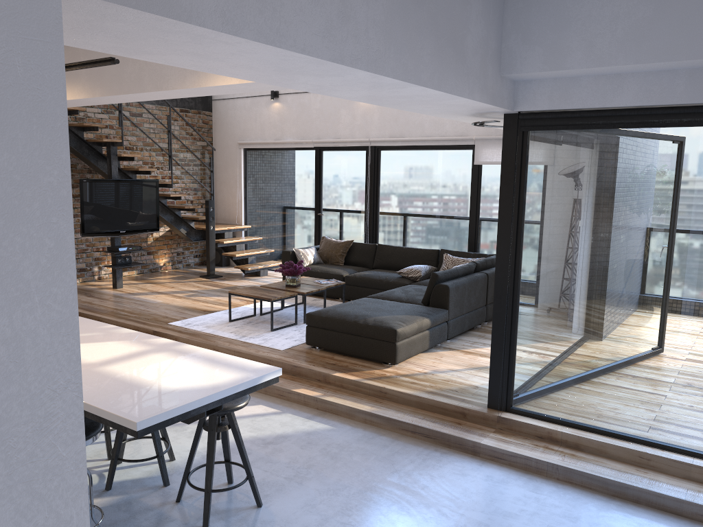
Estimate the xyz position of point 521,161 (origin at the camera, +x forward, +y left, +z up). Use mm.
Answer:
(4031, -1125, 737)

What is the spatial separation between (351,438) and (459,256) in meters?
3.94

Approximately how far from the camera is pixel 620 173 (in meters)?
3.71

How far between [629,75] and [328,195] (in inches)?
249

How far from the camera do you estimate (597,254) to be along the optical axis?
151 inches

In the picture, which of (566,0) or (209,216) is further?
(209,216)

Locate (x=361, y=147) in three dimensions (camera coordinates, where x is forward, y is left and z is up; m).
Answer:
(8.99, -0.15, 1.86)

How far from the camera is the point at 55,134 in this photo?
2.09 ft

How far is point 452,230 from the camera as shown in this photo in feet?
27.4

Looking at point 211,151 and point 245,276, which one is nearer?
point 245,276

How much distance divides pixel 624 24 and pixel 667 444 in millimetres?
2476

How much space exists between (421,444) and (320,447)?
701 mm

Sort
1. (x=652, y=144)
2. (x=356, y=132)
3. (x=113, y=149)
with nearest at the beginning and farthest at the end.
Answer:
(x=652, y=144) → (x=113, y=149) → (x=356, y=132)

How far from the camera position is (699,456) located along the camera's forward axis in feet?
11.9

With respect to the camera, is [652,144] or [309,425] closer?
[652,144]

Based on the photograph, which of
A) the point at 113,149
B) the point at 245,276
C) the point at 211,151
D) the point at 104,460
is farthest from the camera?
the point at 211,151

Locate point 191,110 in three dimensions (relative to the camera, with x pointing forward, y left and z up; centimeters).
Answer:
(1022, 268, 272)

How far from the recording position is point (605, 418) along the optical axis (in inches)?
155

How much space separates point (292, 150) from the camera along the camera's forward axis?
384 inches

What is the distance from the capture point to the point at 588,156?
381 centimetres

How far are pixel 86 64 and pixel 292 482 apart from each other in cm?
255

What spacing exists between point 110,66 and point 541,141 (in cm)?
335

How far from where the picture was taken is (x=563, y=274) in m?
3.98
